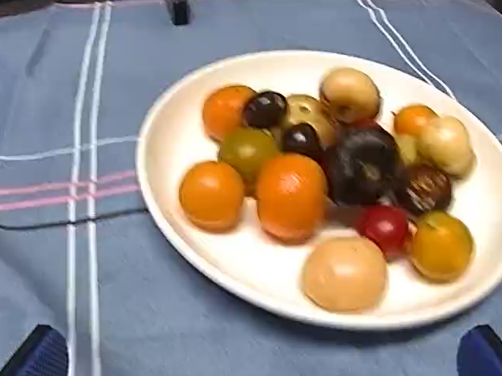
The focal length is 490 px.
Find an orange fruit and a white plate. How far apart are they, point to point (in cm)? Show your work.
Orange fruit: at (293, 182), depth ≈ 26.1 cm
White plate: at (245, 260), depth ≈ 27.1 cm
Offset across the image ≈ 5.1 cm
Depth offset = 27.1 − 26.1 = 1.0 cm
Distance = √(offset across the image² + depth offset²) = √(5.1² + 1.0²) = 5.2 cm
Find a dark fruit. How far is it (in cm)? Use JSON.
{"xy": [425, 189], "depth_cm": 29.6}
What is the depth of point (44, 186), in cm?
30.6
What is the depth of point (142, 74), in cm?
41.6
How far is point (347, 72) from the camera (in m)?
0.31
